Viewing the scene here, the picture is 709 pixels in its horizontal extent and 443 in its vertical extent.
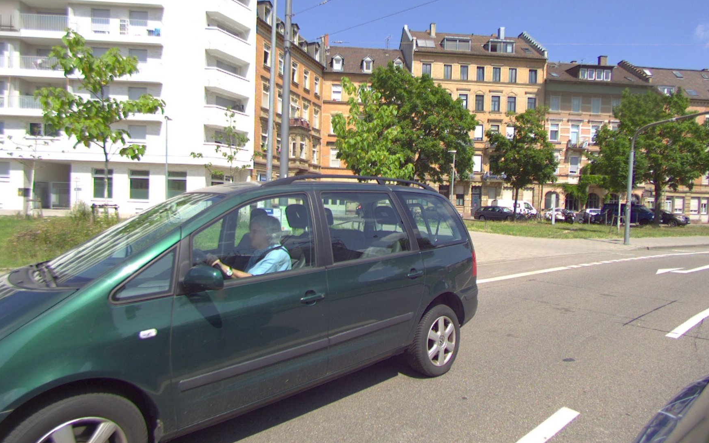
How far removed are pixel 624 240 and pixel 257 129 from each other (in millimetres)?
27427

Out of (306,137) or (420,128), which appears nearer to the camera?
(420,128)

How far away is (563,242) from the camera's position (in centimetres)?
1818

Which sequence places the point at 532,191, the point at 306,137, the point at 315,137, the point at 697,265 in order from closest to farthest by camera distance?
the point at 697,265, the point at 306,137, the point at 315,137, the point at 532,191

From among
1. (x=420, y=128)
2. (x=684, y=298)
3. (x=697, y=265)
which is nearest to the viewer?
(x=684, y=298)

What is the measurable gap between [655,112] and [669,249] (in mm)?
18218

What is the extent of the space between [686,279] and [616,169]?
1842 cm

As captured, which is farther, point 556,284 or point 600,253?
point 600,253

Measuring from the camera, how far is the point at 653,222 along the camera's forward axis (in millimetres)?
33626

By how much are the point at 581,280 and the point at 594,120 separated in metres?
47.9

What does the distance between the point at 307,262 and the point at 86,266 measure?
2.40 m

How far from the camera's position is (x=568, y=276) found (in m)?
9.61

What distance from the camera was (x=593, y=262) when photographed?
12.5 m

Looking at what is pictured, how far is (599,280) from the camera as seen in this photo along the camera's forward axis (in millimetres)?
9163

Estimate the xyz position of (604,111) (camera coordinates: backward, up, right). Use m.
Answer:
(-48.74, 12.66, 29.84)

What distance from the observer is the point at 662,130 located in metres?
33.6

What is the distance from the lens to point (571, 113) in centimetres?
4842

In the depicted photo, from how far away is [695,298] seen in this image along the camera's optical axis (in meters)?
7.35

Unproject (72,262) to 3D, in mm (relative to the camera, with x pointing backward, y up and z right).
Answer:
(-2842, -276, -2008)

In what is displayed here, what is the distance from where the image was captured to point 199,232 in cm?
235

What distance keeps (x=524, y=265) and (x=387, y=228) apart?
8.90 meters

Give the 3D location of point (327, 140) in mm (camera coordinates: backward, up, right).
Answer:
(-46011, 8912, -3120)

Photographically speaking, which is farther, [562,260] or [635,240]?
[635,240]
